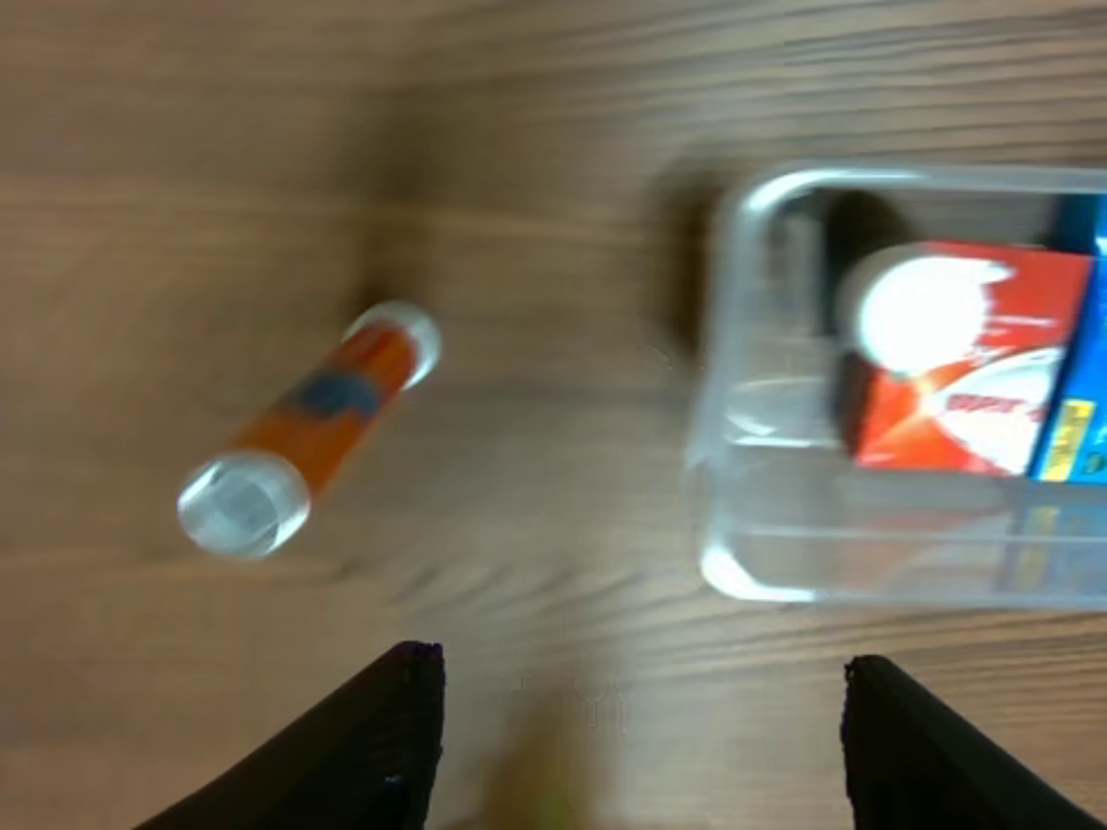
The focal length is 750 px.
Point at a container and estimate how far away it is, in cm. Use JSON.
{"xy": [829, 531], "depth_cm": 26.4}
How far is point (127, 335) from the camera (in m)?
0.297
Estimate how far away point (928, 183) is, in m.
0.279
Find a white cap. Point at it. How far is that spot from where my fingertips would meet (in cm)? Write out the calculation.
Where the fingertips would meet: pixel (633, 682), depth ≈ 9.5 cm
White cap: pixel (245, 496), depth ≈ 17.5 cm
Forward = object depth - fingertip depth = 17.5 - 9.5 = 8.0 cm
Right of the fingertips ≈ -9.2 cm
Down from the fingertips ≈ -1.5 cm
Total distance = √(forward² + right² + down²) = √(8.0² + (-9.2)² + (-1.5)²) = 12.3 cm
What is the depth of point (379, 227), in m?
0.284
